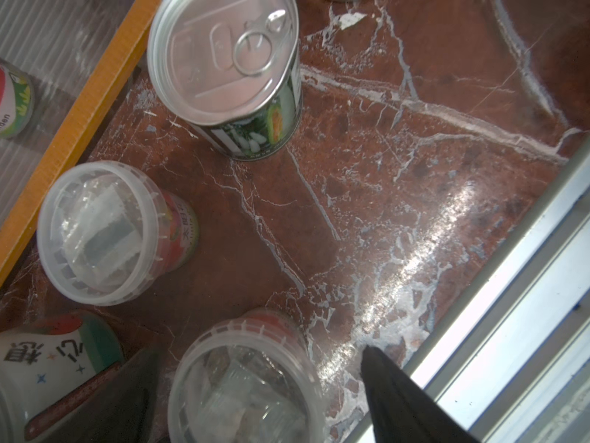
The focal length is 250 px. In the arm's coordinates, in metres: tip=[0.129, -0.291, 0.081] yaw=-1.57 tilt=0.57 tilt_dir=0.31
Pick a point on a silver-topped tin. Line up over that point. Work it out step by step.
Silver-topped tin: at (224, 47)
Spot straight below the gripper: (263, 347)
Offset right in the image ≈ -0.020 m
Offset up in the image ≈ 0.131 m
Image right, in the arm's axes = (cos(yaw), sin(yaw)) = (cos(-1.57), sin(-1.57)) = (0.001, -1.000)
Image up, in the arm's axes = (-sin(yaw), cos(yaw)) = (1.000, 0.001)
Move = offset right * image right + offset up * image up = -0.020 * (0.001, -1.000) + 0.131 * (1.000, 0.001) = (0.131, 0.020) m
Goal = tip + move = (0.129, -0.291) + (0.131, 0.020) = (0.260, -0.271) m
Length of the move = sqrt(0.131^2 + 0.020^2) = 0.133 m
Lined up before the move (within 0.02 m)? 0.133 >= 0.02, so no
